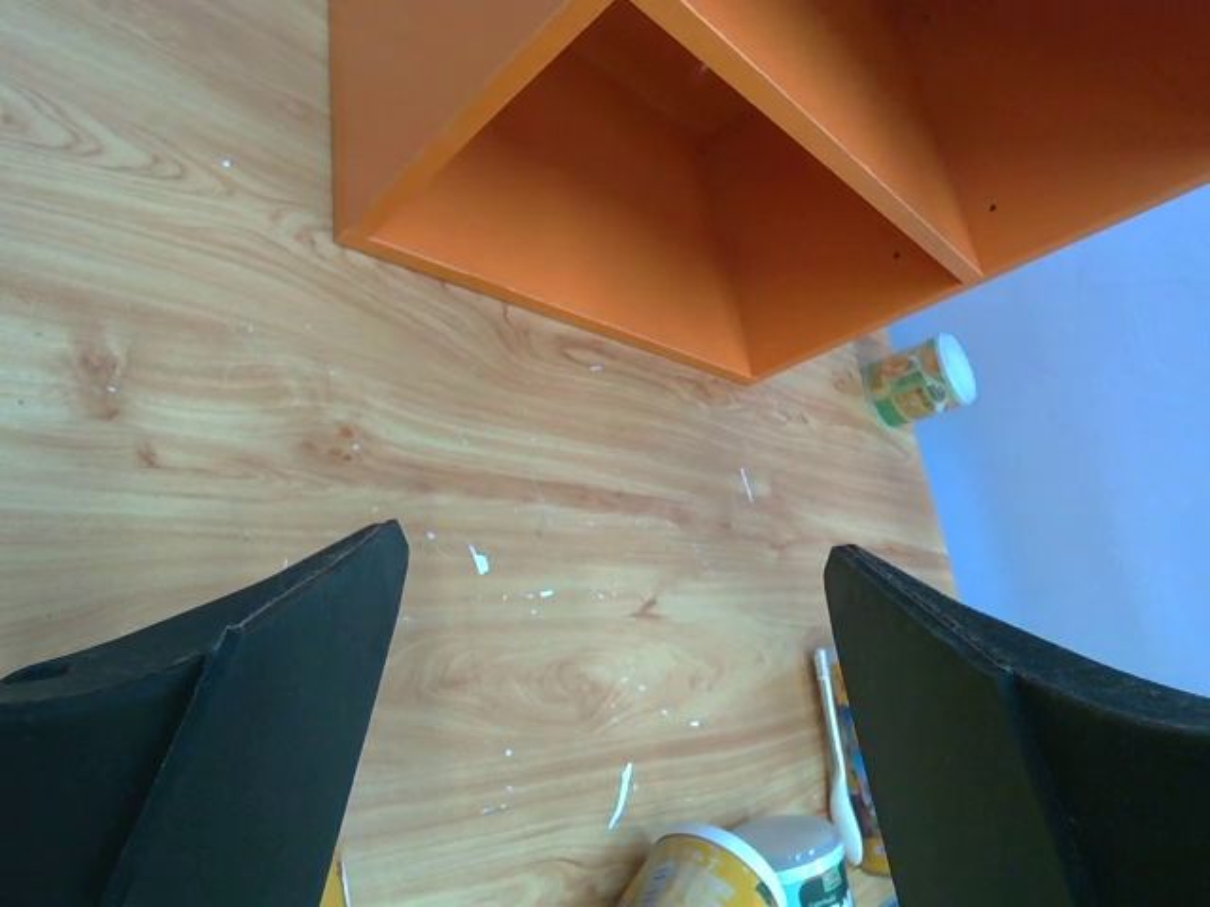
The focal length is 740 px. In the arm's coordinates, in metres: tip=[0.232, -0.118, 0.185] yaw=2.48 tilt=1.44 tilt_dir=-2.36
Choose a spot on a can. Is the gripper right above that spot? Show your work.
Can: pixel (704, 868)
Going straight down, the gripper lands at: (258, 683)
Gap right in the image ≈ 0.188 m
Gap up in the image ≈ -0.051 m
Image right, in the arm's axes = (cos(yaw), sin(yaw)) = (cos(2.48), sin(2.48)) = (-0.789, 0.614)
Image up, in the arm's axes = (-sin(yaw), cos(yaw)) = (-0.614, -0.789)
Move = gap right · image right + gap up · image up = 0.188 · (-0.789, 0.614) + (-0.051) · (-0.614, -0.789) = (-0.117, 0.156) m
Target = tip + move = (0.232, -0.118) + (-0.117, 0.156) = (0.115, 0.038) m
Length of the move = √((-0.117)² + 0.156²) = 0.195 m
Lined up (within 0.02 m)? 0.195 ≥ 0.02, so no
